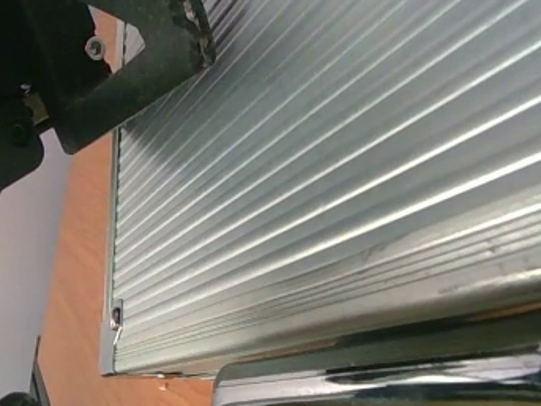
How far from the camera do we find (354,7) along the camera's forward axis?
0.086 metres

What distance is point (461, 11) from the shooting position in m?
0.066

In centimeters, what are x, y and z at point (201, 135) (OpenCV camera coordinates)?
(-1.4, -1.4, 12.6)

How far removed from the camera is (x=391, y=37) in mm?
76

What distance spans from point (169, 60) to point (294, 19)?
31mm

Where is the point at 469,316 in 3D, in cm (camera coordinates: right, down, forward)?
(1.9, 1.1, 6.2)

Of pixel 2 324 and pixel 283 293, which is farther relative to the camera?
pixel 2 324

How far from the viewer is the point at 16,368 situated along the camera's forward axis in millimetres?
657

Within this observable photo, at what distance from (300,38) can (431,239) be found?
0.047 meters

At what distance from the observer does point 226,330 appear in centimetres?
10.3

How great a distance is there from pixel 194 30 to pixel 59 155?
0.559 meters

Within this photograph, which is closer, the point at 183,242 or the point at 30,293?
the point at 183,242

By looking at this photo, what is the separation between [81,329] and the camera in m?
0.470

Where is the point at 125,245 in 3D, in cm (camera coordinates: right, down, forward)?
(-3.8, 1.1, 16.0)

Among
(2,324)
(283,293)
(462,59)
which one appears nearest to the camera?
(462,59)

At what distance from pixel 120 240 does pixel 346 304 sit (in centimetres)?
10.3

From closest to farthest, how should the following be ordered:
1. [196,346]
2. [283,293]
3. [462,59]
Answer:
[462,59], [283,293], [196,346]

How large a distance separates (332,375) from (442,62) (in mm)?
41

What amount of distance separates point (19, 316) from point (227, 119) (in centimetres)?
60.9

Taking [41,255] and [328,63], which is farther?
[41,255]

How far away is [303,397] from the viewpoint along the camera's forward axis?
85mm

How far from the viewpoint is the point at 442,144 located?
0.064 meters

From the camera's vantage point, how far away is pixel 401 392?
0.070 metres
